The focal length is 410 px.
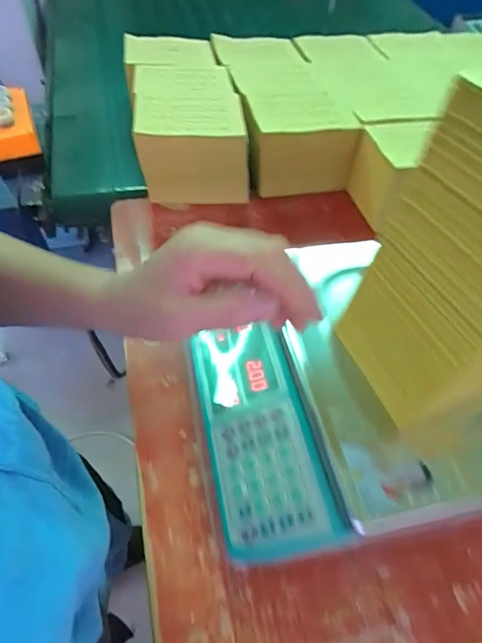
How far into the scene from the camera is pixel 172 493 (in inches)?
15.85

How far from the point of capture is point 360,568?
367 millimetres

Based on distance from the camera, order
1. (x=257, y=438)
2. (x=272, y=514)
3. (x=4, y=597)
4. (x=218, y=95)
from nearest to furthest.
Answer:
(x=4, y=597)
(x=272, y=514)
(x=257, y=438)
(x=218, y=95)

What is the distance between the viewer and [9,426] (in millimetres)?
215

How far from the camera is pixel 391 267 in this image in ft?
1.093

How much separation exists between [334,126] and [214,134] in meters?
0.189

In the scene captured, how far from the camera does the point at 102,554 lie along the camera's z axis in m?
0.243

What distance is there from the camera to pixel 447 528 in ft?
1.278

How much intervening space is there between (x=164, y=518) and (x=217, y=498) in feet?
0.183

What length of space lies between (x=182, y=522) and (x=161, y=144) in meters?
0.502

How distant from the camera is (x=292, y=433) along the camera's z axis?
36.2cm

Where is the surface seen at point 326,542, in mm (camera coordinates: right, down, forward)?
(69, 177, 323)

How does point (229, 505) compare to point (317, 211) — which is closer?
point (229, 505)

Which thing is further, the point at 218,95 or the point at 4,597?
the point at 218,95

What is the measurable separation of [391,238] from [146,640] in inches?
41.29

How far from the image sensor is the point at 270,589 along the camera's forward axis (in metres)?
0.353

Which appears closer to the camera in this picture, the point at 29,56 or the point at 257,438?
the point at 257,438

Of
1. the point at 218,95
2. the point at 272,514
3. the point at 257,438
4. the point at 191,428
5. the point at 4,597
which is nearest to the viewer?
the point at 4,597

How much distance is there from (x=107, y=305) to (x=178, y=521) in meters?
0.232

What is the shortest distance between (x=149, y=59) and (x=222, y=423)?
660mm

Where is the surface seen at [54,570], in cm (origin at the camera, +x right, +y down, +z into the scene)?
(-9.5, 12.6, 20.5)

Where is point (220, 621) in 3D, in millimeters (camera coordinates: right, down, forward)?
(-18, 252, 338)

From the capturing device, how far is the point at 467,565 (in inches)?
14.74
